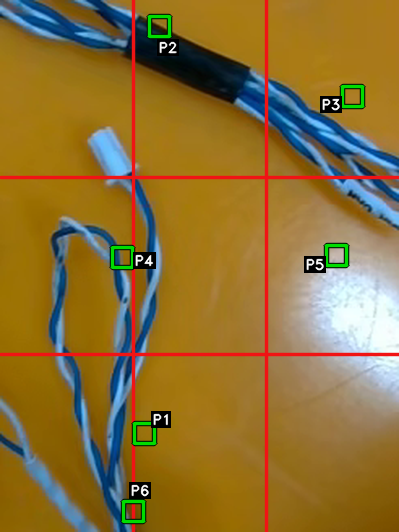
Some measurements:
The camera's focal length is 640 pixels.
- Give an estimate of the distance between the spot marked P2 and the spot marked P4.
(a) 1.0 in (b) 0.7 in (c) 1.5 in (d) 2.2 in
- c
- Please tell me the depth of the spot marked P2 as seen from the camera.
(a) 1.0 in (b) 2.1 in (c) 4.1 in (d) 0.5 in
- c
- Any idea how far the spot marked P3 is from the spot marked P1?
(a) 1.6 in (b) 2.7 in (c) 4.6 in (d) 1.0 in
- b
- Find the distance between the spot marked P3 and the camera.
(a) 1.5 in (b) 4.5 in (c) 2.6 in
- b
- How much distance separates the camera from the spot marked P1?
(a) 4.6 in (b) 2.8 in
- a
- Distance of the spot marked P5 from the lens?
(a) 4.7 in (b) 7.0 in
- a
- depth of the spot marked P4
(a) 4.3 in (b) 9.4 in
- a
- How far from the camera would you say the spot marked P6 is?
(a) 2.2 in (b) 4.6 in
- b
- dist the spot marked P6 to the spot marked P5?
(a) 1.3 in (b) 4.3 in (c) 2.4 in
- c
